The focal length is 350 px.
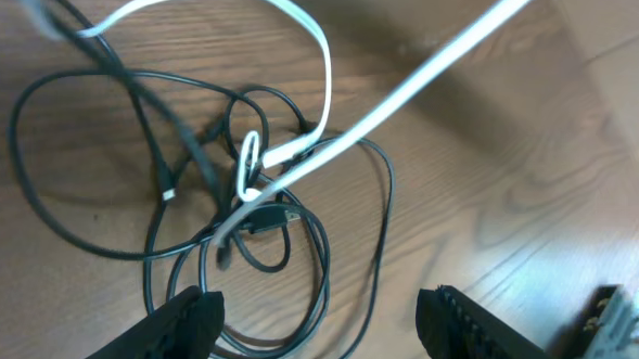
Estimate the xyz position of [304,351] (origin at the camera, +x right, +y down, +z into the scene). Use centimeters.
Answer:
(-1.2, 13.6, 27.4)

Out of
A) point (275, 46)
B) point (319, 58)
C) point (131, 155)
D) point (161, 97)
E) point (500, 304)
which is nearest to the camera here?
point (131, 155)

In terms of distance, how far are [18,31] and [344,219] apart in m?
0.28

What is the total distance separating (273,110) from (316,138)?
48 millimetres

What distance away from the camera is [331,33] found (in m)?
0.39

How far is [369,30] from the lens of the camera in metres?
0.43

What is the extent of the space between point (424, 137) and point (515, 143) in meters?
0.19

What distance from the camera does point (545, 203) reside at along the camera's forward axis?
1.669 feet

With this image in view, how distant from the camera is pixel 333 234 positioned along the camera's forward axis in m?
0.32

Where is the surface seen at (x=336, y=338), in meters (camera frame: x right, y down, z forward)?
(0.014, 0.133, 0.291)

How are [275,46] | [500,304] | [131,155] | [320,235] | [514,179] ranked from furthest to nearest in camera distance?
[514,179] > [500,304] > [275,46] > [320,235] > [131,155]

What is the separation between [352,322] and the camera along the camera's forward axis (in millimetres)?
302

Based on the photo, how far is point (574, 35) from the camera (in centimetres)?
74.3

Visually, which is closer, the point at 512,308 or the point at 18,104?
the point at 18,104

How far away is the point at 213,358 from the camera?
24.0 centimetres

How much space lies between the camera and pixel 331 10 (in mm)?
404

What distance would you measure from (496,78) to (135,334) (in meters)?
0.60

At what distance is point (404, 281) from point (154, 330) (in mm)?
307

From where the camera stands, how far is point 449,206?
406 mm

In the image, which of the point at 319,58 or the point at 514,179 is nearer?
the point at 319,58

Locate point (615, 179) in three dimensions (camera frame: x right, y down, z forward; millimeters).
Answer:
(559, 0, 655)

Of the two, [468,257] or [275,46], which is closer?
[275,46]

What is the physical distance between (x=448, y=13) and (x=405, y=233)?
365mm
